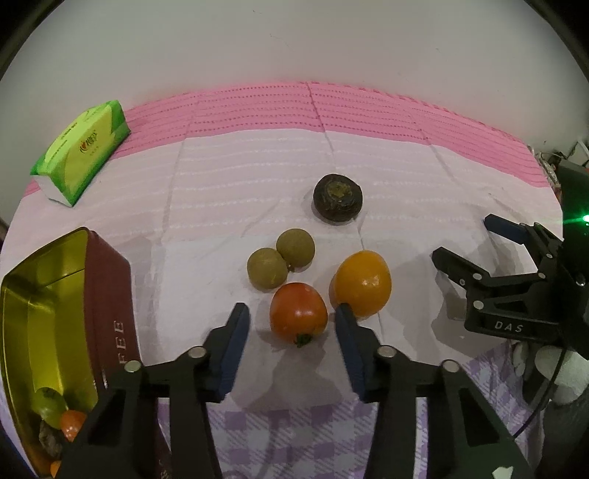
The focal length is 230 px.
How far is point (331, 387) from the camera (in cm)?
11.5
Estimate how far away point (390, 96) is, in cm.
28.7
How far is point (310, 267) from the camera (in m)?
0.150
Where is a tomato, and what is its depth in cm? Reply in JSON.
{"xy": [297, 308], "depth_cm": 11.1}
